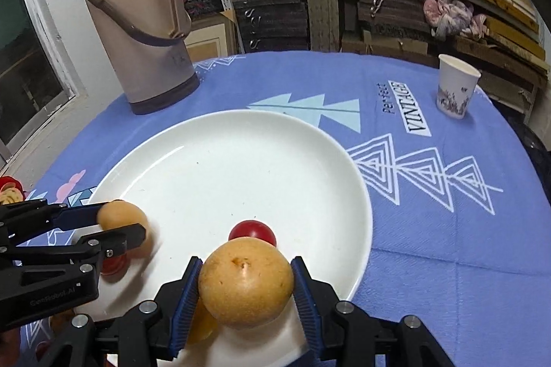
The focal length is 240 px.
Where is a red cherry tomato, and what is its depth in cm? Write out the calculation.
Position in the image: (247, 227)
Edges: (232, 229), (274, 234)
Apparent span = sqrt((274 - 232)^2 + (234 - 229)^2) = 42 px
Actual span ≈ 2.7 cm
Depth = focal length * actual span / apparent span = 240 * 2.7 / 42 = 15.4 cm
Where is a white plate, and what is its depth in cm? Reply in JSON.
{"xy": [215, 171], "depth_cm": 23.4}
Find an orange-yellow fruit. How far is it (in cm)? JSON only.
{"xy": [245, 281], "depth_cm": 9.1}
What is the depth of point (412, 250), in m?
0.14
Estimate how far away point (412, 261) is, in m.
0.14
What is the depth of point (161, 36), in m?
0.30
